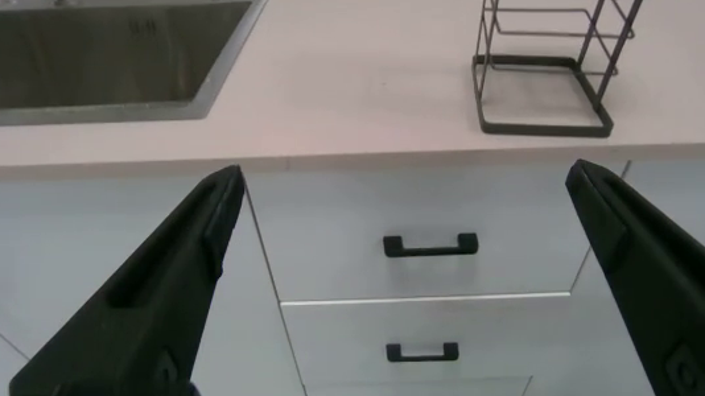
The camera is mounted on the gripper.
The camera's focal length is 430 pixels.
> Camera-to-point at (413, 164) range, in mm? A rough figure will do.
about 382mm
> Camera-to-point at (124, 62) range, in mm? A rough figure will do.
about 781mm
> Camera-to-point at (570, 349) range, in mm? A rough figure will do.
about 635mm
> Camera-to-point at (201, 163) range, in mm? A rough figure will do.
about 365mm
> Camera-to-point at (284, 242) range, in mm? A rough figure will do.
about 465mm
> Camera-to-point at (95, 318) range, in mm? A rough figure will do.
about 77mm
